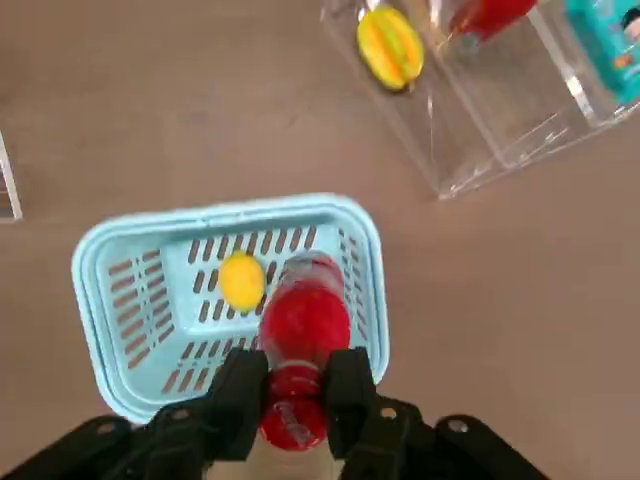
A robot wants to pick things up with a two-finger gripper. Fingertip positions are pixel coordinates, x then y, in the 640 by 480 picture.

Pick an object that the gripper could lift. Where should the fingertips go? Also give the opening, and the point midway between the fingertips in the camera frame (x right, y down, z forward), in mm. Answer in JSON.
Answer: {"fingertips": [[214, 286], [274, 275]], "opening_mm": 88, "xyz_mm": [-114, 54, 559]}

